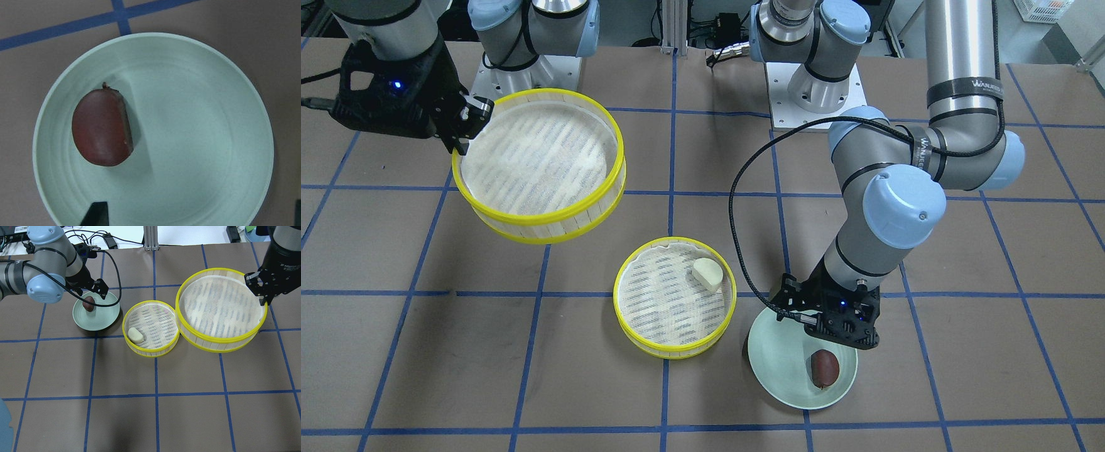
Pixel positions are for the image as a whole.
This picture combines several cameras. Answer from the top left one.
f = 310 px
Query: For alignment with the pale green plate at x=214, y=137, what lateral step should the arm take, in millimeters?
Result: Should be 22mm right.
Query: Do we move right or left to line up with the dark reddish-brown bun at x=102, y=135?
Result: Going by the photo, left.
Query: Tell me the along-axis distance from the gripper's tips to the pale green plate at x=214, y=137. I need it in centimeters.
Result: Close to 11.7cm.
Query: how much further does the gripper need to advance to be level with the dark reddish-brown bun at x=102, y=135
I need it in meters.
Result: 0.075m or so.
